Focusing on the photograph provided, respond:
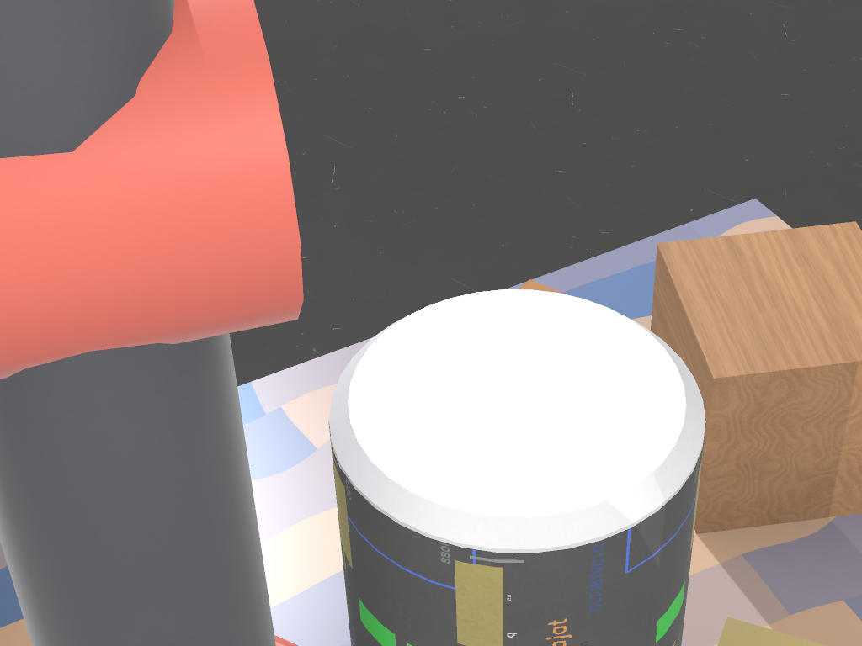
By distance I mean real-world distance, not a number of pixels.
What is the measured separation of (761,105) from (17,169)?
6.656ft

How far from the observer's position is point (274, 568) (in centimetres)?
42.0

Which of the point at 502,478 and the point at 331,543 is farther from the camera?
the point at 331,543

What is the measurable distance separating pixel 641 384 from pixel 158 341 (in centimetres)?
10.9

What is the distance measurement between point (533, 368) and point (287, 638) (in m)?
0.128

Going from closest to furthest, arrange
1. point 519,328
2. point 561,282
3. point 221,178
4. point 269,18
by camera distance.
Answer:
point 221,178 < point 519,328 < point 561,282 < point 269,18

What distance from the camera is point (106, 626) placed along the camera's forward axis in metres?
0.271

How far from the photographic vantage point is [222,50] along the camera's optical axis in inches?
8.44

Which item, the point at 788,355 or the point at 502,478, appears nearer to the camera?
the point at 502,478

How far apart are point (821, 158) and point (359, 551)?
1.838 m

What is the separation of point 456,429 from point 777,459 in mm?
140

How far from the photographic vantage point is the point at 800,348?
39.6cm

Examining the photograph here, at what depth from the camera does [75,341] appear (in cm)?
22.5

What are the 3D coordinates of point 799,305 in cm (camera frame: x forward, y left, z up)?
(40.9, -9.6, 0.4)

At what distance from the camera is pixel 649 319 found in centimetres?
49.5

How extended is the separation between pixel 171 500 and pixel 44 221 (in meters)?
0.064

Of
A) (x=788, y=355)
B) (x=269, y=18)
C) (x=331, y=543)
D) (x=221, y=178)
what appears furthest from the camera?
(x=269, y=18)

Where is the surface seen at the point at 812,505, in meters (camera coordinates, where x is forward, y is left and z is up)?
(0.424, -0.103, -0.049)

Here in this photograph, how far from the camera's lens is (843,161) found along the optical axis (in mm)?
2041

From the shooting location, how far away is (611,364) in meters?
0.313

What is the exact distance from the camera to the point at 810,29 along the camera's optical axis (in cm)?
230.7

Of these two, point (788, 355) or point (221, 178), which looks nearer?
point (221, 178)

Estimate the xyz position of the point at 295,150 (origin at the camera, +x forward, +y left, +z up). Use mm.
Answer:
(2102, 181, 231)
